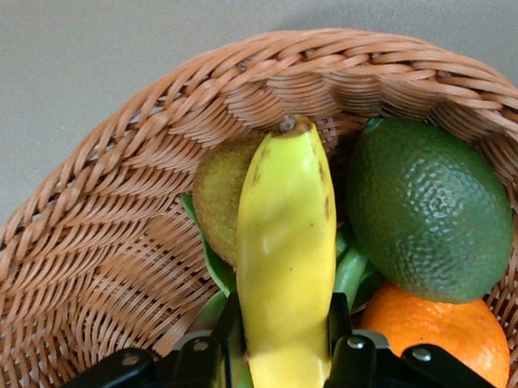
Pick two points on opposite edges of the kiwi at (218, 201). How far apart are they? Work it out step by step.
Actual size ≈ 4.6 cm
Endpoints: (209, 241), (233, 138)
Size in the image = √((233 - 209)² + (241 - 138)²) = 106 px
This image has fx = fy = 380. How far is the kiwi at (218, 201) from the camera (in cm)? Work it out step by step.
Distance from the camera = focal length × actual size / size in the image = 380 × 4.6 / 106 = 16.5 cm
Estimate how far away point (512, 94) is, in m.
0.13
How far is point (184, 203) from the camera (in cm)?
20.1
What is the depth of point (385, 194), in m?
0.14
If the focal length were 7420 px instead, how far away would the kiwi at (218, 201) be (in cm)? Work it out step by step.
Distance from the camera = focal length × actual size / size in the image = 7420 × 4.6 / 106 = 322.0 cm
